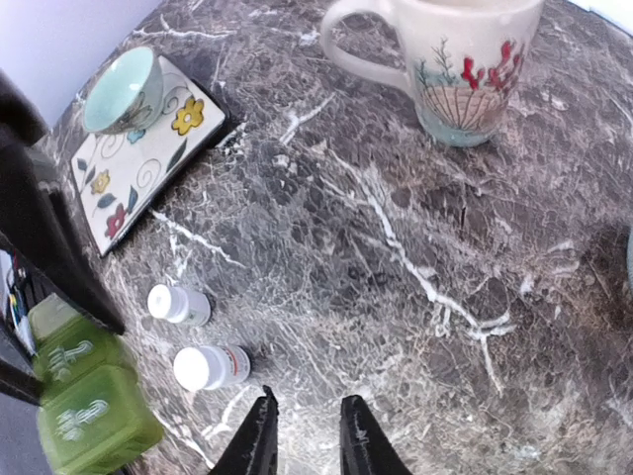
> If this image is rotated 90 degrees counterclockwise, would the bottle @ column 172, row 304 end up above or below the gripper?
below
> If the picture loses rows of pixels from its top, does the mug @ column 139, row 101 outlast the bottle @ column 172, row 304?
no
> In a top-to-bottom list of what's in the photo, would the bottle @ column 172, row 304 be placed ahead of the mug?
no
